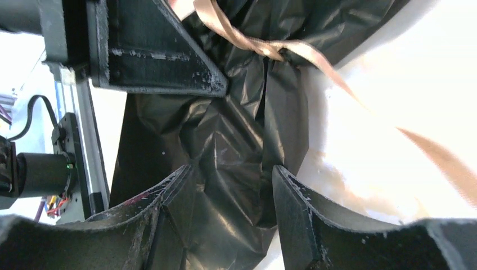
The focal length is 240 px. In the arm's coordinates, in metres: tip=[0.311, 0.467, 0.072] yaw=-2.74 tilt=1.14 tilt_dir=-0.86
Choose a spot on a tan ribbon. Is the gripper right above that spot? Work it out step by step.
Tan ribbon: at (461, 176)
Where the gripper would land: (249, 171)
Gap right in the image ≈ 0.115 m
Gap up in the image ≈ -0.004 m
Image right, in the arm's axes = (cos(yaw), sin(yaw)) = (cos(-2.74), sin(-2.74)) = (-0.920, -0.391)
Image up, in the arm's axes = (-sin(yaw), cos(yaw)) = (0.391, -0.920)
Move = gap right × image right + gap up × image up = 0.115 × (-0.920, -0.391) + (-0.004) × (0.391, -0.920) = (-0.107, -0.041) m
New position = tip + move = (0.311, 0.467) + (-0.107, -0.041) = (0.204, 0.426) m
Distance to move = √((-0.107)² + (-0.041)²) = 0.115 m
Lined up (within 0.02 m)? 0.115 ≥ 0.02, so no
